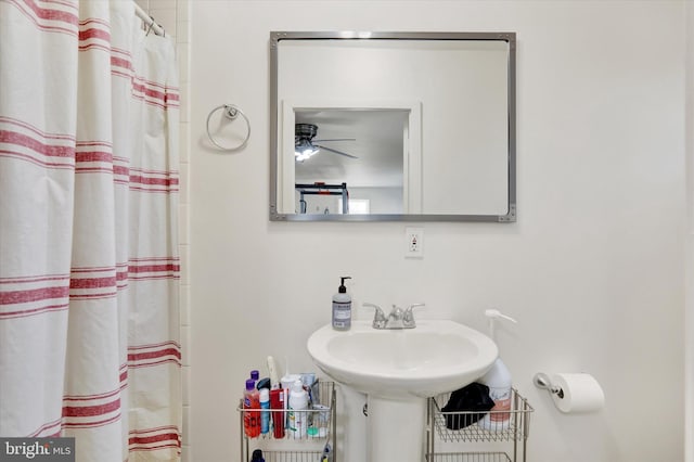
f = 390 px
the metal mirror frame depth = 4.5 ft
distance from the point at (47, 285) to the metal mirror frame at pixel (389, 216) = 3.1 ft
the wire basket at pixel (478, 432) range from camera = 4.4 ft
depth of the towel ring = 4.5 ft
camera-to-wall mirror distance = 4.5 ft
